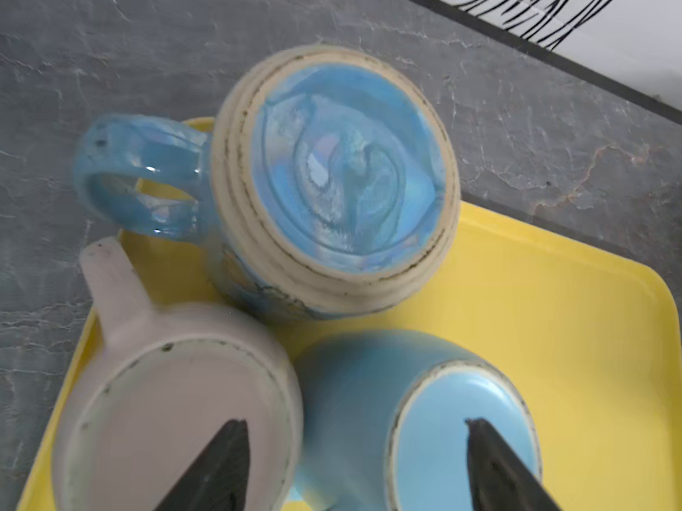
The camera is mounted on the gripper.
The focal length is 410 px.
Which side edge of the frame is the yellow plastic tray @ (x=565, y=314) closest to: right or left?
right
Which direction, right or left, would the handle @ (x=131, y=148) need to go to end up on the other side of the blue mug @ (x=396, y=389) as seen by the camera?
right
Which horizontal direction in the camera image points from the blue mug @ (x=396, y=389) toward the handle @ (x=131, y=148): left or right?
left
